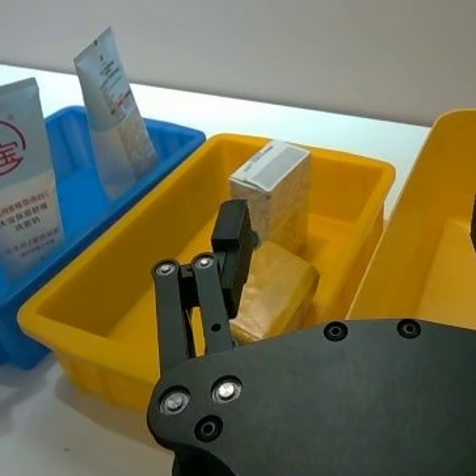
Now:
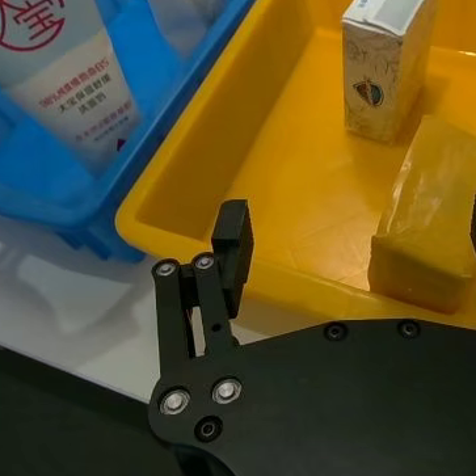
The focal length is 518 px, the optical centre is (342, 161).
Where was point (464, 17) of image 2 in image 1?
[339, 192]
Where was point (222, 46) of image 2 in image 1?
[144, 196]
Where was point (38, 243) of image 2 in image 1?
out of view
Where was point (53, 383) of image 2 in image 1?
out of view
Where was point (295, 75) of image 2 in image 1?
[206, 228]
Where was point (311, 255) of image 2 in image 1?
hidden
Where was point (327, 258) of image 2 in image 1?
hidden
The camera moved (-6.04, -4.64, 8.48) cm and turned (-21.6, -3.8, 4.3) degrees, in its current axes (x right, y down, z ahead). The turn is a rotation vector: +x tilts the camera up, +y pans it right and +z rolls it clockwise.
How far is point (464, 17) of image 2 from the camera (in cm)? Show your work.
Same point in image 1: (339, 192)
Lens distortion: small
With the camera's turn undone = (339, 192) rotated by (21.6, 3.8, -4.3) degrees = (369, -10)
Parallax in x = 369 - 464 = -95 px
Pixels from centre = 369 - 342 = 27 px
Depth = (focal length · move right - pixels from centre · move ahead) / parallax = (518 · (-6.04) - 27 · 8.48) / (-95) = (-3128.72 - 228.96) / (-95) = -3357.68 / (-95) = 35.3 cm
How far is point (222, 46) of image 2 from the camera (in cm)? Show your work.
Same point in image 1: (144, 196)
Lens distortion: small
With the camera's turn undone = (144, 196) rotated by (21.6, 3.8, -4.3) degrees = (171, 11)
Parallax in x = 171 - 222 = -51 px
Pixels from centre = 171 - 342 = -171 px
Depth = (focal length · move right - pixels from centre · move ahead) / parallax = (518 · (-6.04) - (-171) · 8.48) / (-51) = (-3128.72 - (-1450.08)) / (-51) = -1678.64 / (-51) = 32.9 cm
